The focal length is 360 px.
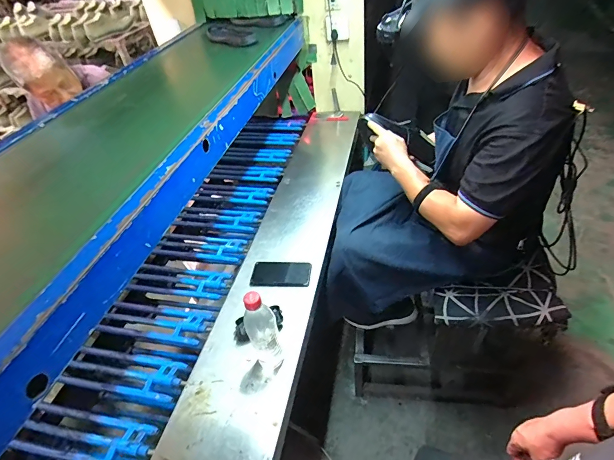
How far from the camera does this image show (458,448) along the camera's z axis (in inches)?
48.63

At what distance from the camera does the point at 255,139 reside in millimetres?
1658

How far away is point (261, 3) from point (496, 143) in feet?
4.05

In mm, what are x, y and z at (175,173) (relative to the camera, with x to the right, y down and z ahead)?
(-238, -103, 667)

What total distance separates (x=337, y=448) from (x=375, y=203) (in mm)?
851

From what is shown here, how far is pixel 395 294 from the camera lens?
41.13 inches

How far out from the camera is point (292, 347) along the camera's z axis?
811mm

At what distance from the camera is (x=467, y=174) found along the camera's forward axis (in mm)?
752

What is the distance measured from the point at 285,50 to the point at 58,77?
790mm

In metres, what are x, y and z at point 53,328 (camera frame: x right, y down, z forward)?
(-0.305, 0.119, 0.448)

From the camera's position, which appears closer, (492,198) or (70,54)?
(492,198)

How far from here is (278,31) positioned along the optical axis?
1454mm

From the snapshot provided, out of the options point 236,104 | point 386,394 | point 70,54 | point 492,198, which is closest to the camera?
point 492,198

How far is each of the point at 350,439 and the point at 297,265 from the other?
728 millimetres

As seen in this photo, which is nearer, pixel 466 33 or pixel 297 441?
pixel 466 33

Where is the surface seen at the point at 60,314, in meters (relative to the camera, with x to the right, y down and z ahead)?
(-0.303, 0.105, 0.456)

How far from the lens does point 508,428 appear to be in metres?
1.22

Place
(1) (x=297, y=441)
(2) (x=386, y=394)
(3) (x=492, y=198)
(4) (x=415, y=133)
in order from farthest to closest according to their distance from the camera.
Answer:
1. (2) (x=386, y=394)
2. (1) (x=297, y=441)
3. (4) (x=415, y=133)
4. (3) (x=492, y=198)

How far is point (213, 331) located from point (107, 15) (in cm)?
175.4

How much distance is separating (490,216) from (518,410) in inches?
35.41

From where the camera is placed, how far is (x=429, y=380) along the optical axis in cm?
131.2

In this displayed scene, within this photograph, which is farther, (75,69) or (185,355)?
(75,69)

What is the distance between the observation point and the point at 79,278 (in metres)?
0.48
